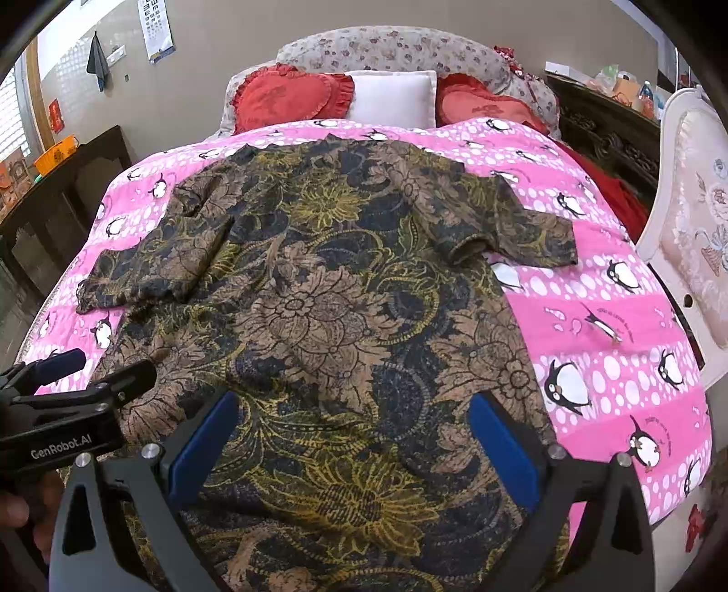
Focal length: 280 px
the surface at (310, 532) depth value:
12cm
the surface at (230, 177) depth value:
36cm
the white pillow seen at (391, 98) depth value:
67cm
